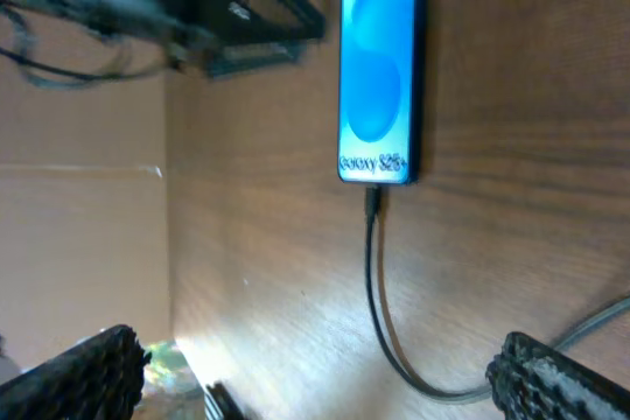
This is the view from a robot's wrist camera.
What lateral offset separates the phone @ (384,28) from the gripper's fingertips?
Right 1.5 in
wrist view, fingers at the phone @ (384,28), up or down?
Up
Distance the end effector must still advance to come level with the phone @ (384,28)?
Approx. 7.3 in
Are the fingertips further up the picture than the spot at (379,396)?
Yes
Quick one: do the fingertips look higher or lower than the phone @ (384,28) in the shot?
Lower
